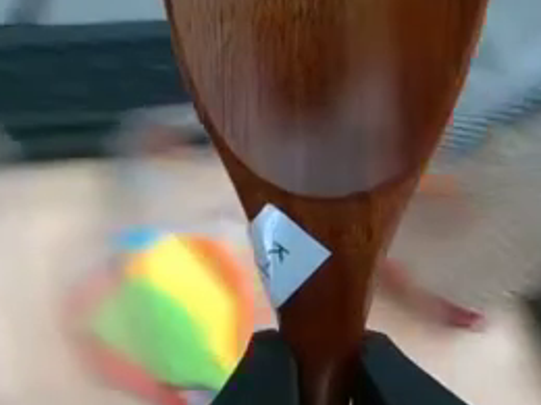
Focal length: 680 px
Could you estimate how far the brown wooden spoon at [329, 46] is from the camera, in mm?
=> 85 millimeters.
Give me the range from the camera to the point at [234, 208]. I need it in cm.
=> 41.5 centimeters.
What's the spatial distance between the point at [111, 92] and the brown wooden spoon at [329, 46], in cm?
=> 31.8 centimeters.
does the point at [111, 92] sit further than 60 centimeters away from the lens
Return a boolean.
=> False
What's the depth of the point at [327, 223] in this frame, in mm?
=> 90 millimeters.
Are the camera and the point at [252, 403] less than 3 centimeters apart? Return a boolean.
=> False
